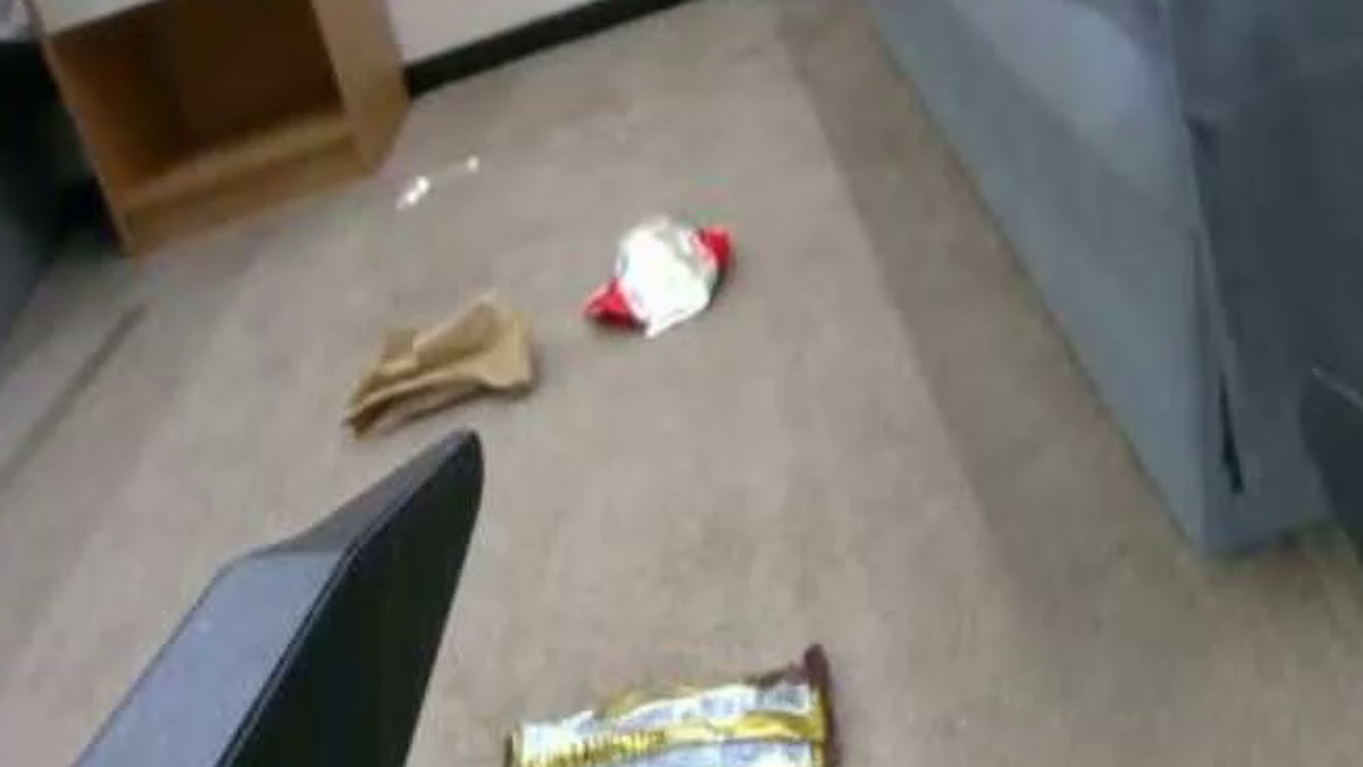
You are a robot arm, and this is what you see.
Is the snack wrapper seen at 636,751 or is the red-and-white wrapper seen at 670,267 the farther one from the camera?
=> The red-and-white wrapper is the farther one.
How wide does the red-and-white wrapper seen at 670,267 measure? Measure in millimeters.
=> 99 mm
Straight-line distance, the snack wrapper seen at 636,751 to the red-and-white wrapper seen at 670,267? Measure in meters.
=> Close to 0.489 m.
